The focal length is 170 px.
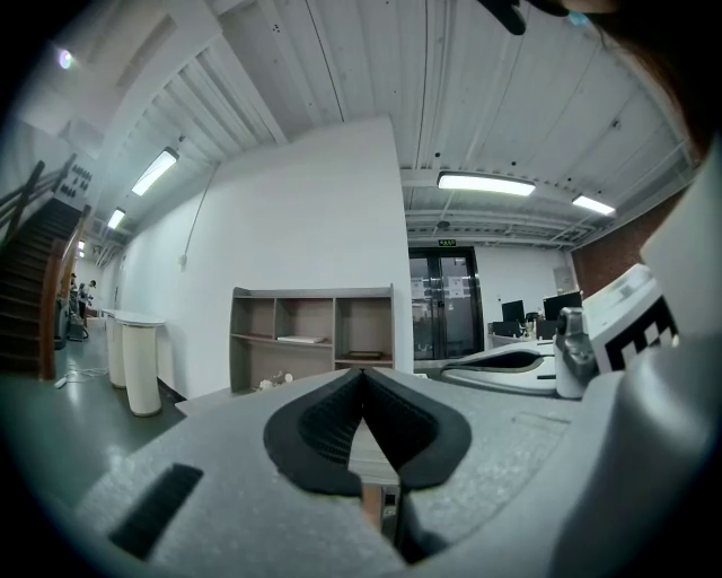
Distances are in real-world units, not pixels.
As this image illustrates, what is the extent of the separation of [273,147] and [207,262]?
122.7cm

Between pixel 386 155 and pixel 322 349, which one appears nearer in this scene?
pixel 322 349

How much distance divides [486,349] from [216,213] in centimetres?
483.6

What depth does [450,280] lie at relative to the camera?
355.3 cm

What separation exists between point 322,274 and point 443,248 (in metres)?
3.611

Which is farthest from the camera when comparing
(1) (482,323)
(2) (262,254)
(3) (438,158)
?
(1) (482,323)

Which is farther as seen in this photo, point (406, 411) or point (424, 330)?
point (424, 330)

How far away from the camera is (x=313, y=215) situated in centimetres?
100.6

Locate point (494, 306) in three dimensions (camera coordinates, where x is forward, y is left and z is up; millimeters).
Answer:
(3212, -2959, -452)

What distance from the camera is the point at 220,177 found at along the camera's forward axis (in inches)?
51.98

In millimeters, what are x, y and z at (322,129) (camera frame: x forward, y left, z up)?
(1211, 360, 1439)

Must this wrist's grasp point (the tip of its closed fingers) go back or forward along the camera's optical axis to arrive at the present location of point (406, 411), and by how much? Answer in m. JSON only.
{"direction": "back", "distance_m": 0.046}

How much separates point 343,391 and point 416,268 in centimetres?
386.7

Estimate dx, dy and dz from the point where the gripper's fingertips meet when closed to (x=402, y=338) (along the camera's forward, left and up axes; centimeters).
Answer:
(68.6, -19.0, -19.9)

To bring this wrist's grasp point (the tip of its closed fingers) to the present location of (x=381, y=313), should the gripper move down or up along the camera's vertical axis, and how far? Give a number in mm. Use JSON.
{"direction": "down", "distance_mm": 81}

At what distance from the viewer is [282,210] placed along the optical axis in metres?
1.057

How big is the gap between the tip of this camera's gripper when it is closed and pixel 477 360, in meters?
0.111

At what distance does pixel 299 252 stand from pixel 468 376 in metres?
1.004

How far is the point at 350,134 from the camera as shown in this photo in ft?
3.734

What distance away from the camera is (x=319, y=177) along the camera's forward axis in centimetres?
106.7

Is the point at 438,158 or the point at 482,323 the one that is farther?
the point at 482,323

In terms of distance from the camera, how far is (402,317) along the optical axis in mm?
815

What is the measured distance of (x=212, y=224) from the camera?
1.178m

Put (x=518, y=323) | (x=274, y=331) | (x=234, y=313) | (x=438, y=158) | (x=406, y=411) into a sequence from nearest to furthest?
(x=406, y=411) → (x=274, y=331) → (x=234, y=313) → (x=438, y=158) → (x=518, y=323)

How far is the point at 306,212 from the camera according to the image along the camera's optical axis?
1.019 metres

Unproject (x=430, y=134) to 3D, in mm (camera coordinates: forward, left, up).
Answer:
(1336, -707, 1557)

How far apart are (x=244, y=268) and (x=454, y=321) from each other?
12.382ft
